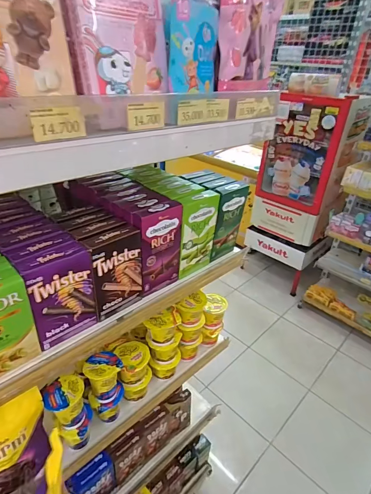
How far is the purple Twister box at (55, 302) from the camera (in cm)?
43.5
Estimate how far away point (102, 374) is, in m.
0.564
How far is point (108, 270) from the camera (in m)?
0.470
